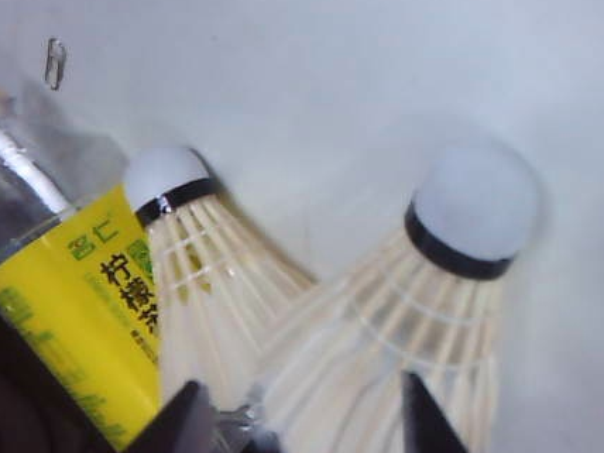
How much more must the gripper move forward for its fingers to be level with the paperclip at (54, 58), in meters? Around 0.160 m to go.
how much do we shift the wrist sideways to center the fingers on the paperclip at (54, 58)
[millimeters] Something like 110 mm left.
